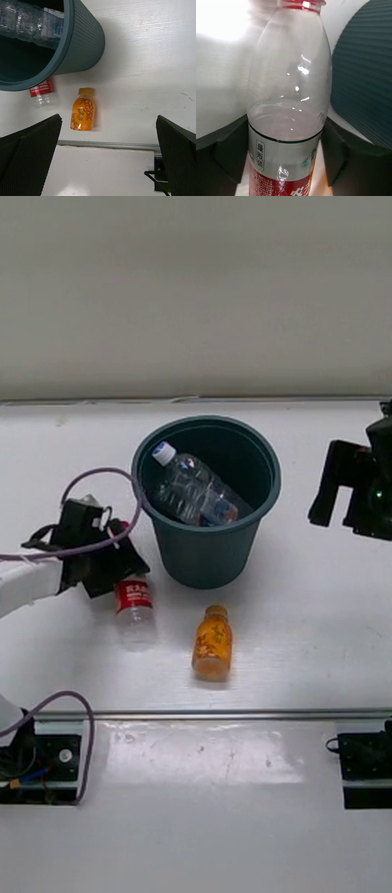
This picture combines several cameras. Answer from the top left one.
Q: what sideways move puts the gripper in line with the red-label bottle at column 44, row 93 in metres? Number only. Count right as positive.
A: -0.209
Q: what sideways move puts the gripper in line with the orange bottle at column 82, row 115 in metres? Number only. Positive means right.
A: -0.082
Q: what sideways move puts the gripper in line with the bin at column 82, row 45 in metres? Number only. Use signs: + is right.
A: -0.053
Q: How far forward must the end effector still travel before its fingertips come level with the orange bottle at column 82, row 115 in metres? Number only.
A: 0.161
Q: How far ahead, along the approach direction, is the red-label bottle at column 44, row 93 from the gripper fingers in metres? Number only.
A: 0.237
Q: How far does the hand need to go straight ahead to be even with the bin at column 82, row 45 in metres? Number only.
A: 0.177
